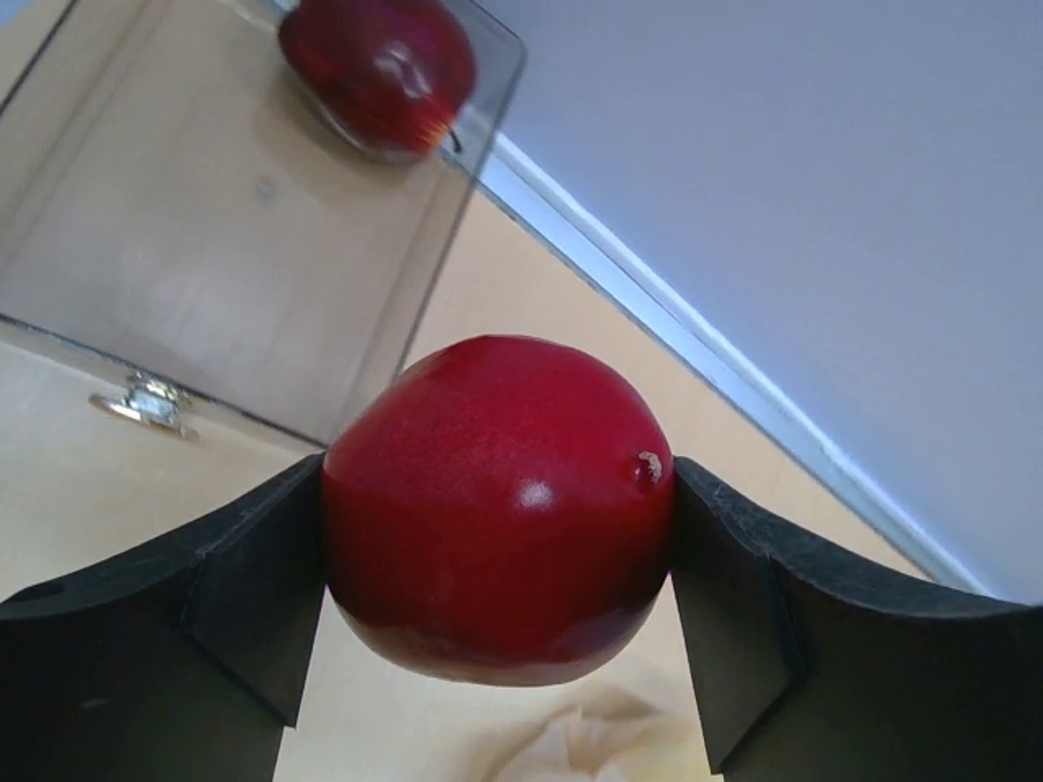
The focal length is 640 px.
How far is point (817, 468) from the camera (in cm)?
51.8
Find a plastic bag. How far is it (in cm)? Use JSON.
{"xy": [657, 748], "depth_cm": 40.0}
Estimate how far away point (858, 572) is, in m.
0.081
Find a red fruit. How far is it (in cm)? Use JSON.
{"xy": [497, 496], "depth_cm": 10.8}
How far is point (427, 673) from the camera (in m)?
0.120
